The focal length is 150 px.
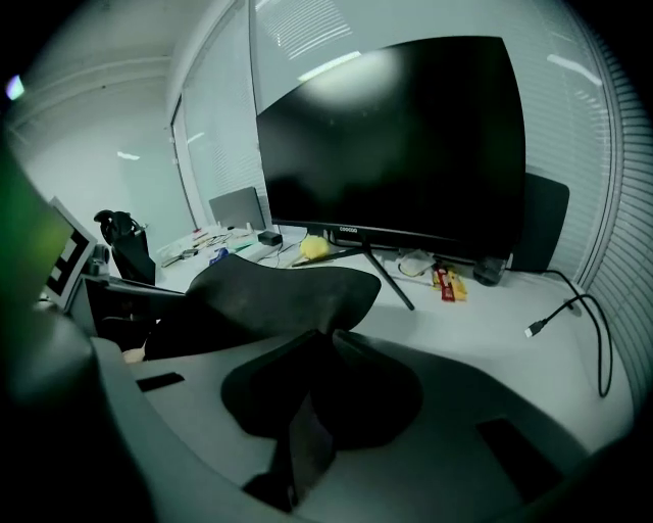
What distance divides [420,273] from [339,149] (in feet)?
1.016

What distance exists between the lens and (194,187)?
1.251 metres

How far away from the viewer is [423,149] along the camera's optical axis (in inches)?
7.27

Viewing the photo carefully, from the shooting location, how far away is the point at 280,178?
400 mm

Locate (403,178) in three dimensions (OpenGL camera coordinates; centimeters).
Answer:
(12.8, 13.6, -22.5)

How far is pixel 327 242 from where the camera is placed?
0.439 meters

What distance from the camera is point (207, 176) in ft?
3.302

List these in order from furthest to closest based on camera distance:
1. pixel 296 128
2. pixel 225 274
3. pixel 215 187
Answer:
pixel 215 187
pixel 296 128
pixel 225 274

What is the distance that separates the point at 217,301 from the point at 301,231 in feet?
1.739

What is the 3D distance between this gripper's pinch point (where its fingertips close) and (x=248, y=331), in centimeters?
9.5

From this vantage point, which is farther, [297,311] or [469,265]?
[469,265]

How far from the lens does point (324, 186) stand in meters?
0.327

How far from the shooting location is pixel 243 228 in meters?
0.922

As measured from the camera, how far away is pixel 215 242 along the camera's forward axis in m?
0.787

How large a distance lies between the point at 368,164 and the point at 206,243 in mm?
994

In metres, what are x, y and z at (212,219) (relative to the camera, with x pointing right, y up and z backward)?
(-1.131, 0.398, -1.292)

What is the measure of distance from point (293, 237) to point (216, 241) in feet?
1.745

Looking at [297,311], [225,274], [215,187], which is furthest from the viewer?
[215,187]

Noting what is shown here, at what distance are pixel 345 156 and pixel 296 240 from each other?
0.413 metres

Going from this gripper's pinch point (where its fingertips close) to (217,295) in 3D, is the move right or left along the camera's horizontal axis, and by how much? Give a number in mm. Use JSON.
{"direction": "left", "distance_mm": 136}

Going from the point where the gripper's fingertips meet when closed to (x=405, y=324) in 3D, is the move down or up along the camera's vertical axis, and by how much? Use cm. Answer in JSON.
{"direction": "down", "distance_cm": 5.6}

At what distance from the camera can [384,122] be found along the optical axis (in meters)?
0.197

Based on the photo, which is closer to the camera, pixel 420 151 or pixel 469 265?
pixel 420 151

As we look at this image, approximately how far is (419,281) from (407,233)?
0.379 feet

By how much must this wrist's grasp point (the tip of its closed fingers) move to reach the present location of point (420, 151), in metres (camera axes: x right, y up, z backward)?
(0.153, 0.221, -0.083)

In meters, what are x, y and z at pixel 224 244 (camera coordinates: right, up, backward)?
(-0.540, 0.078, -0.725)

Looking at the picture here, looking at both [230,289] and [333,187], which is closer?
[230,289]
